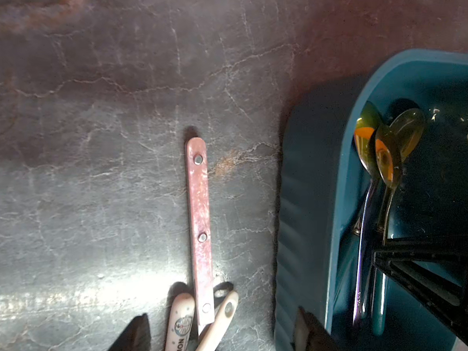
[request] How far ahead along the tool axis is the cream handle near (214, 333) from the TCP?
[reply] 5.2 centimeters from the fingertips.
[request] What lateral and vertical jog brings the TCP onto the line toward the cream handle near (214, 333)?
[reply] 0.6 centimeters to the left and 8.0 centimeters down should do it.
